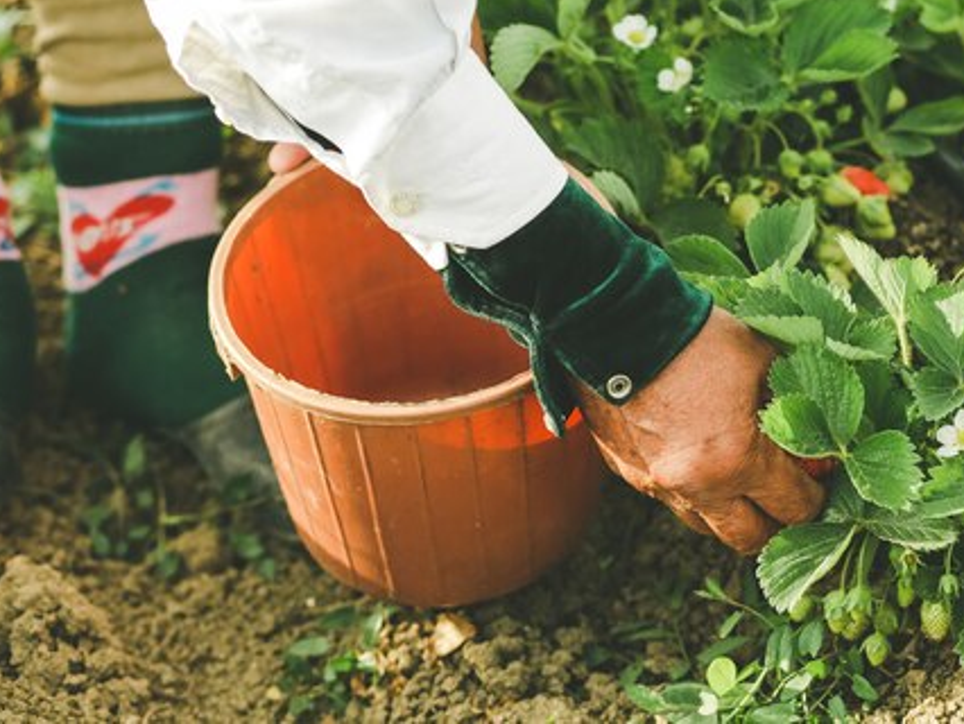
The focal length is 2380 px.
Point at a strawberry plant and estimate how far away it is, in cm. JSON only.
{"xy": [940, 446], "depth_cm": 133.8}
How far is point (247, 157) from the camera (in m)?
1.799
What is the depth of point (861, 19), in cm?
149.6
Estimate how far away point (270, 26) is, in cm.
113.7
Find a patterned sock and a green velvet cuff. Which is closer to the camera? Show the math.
Patterned sock: pixel (141, 256), depth: about 160.3 cm
Green velvet cuff: pixel (580, 302), depth: about 122.2 cm
Depths: 122.2 < 160.3
Closer: green velvet cuff
